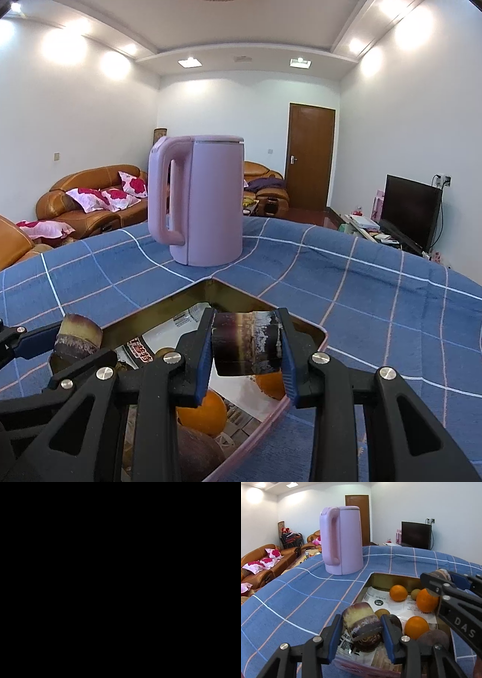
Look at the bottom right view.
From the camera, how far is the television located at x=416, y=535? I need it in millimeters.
1561 millimeters
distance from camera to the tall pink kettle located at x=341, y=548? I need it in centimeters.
31.8 centimeters
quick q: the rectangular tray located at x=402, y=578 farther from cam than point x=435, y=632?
Yes
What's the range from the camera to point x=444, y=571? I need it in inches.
4.7 inches
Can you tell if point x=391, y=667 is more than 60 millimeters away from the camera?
Yes
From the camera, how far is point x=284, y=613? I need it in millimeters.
192 millimeters
